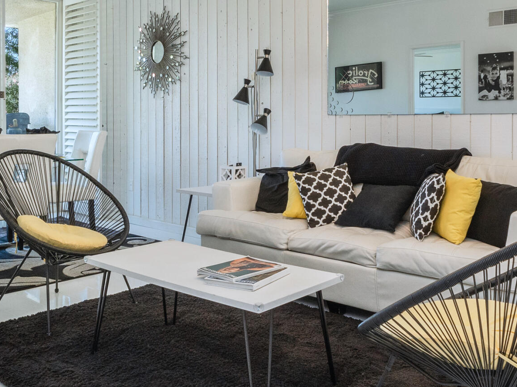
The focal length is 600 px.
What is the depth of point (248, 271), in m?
2.270
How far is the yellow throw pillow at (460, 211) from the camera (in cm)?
297.7
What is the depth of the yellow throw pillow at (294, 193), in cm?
365.6
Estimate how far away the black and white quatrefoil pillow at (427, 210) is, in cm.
305.5
